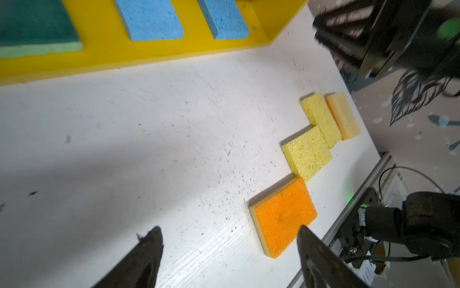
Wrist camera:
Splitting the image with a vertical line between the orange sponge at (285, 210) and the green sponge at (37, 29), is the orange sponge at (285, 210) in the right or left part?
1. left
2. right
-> 2.
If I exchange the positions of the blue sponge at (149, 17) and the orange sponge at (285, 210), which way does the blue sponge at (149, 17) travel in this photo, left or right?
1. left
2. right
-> 2.
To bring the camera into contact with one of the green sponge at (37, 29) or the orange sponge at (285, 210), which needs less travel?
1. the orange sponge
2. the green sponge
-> 2.
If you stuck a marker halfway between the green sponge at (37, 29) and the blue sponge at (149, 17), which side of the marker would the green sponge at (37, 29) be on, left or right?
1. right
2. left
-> 2.
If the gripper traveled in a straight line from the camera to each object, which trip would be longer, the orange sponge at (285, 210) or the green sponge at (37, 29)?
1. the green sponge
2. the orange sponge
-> 2.
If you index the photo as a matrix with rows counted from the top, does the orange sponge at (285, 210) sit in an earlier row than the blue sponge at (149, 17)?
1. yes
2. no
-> 2.
